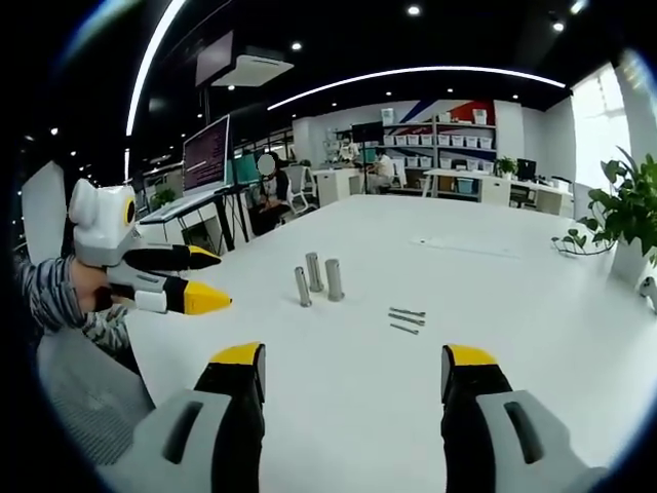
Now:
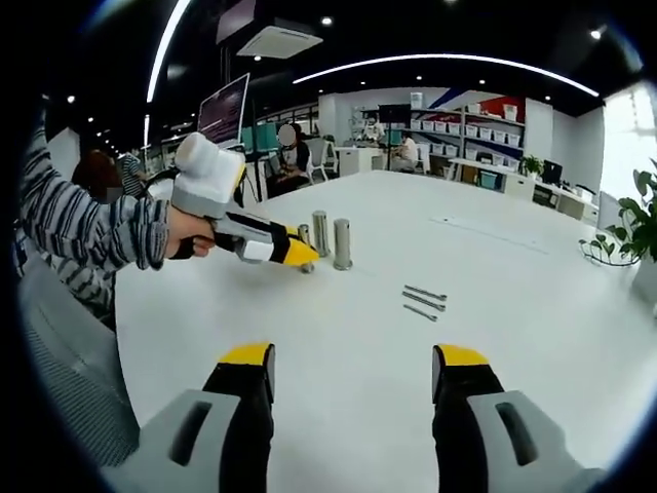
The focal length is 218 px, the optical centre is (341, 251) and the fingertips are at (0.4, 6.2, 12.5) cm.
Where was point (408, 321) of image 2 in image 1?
[395, 338]
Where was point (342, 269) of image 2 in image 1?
[335, 300]
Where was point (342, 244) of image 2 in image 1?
[334, 280]
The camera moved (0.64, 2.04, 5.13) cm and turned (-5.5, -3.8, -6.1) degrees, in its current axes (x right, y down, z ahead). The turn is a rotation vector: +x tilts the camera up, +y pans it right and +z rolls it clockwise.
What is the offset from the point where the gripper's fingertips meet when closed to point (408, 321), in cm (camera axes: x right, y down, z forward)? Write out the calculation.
Same point in image 1: (395, 338)
Lens distortion: small
With the camera's turn undone = (395, 338) rotated by (5.5, 3.8, 6.1) degrees = (400, 322)
Parallax in x = 400 − 408 = -8 px, too small to triangulate
Depth ≈ 20.2 cm
Right of the camera ≈ 6.7 cm
Down from the camera ≈ 6.9 cm
From the fingertips = (right, down, depth) − fingertips = (6.7, 6.9, 20.2) − (0.4, 6.2, 12.5) = (6.3, 0.7, 7.7) cm
Between the fingers? no
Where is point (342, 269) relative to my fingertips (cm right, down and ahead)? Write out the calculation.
Same point in image 1: (335, 300)
Lens distortion: small
With the camera's turn undone = (335, 300) rotated by (5.5, 3.8, 6.1) degrees = (345, 278)
Parallax in y = 278 − 269 = 9 px, too small to triangulate
Depth ≈ 28.5 cm
Right of the camera = (x − centre x) × depth / focal length = (342 − 341) × 28.5 / 218 = 0.1 cm
Down from the camera = (y − centre y) × depth / focal length = (269 − 251) × 28.5 / 218 = 2.4 cm
From the fingertips = (right, down, depth) − fingertips = (0.1, 2.4, 28.5) − (0.4, 6.2, 12.5) = (-0.3, -3.8, 16.0) cm
Between the fingers? no
